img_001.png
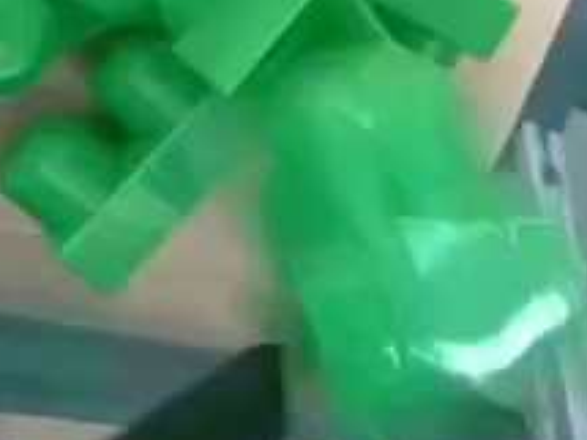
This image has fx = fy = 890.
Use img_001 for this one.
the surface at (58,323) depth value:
0.267 meters.
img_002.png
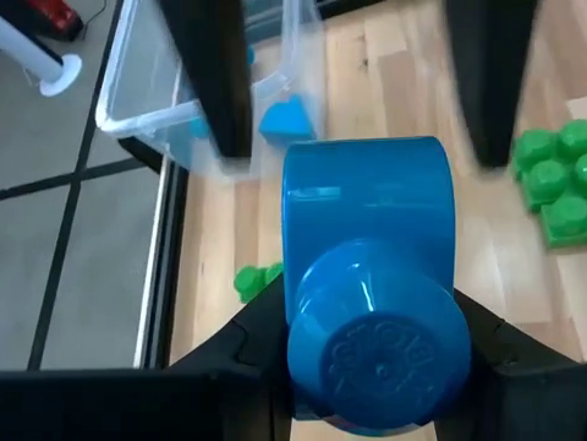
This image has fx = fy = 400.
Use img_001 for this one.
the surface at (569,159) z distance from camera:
0.313 meters.
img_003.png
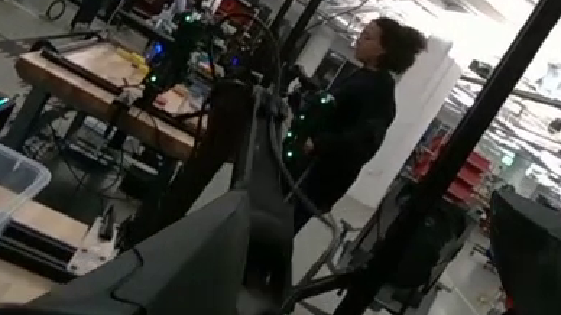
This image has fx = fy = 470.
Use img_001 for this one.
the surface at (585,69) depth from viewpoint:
0.315 meters.
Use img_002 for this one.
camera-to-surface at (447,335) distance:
0.057 meters.
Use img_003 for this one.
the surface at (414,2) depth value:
5.217 meters.
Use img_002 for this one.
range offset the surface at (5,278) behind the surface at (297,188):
1.828 meters.
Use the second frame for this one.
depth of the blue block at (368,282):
0.060 meters.
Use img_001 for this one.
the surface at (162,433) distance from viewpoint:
0.081 meters.
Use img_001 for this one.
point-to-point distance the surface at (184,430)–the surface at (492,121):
0.244 meters.
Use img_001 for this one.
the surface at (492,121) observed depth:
0.306 meters.
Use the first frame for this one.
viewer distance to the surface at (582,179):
0.311 meters.
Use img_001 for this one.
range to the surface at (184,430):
0.081 meters.
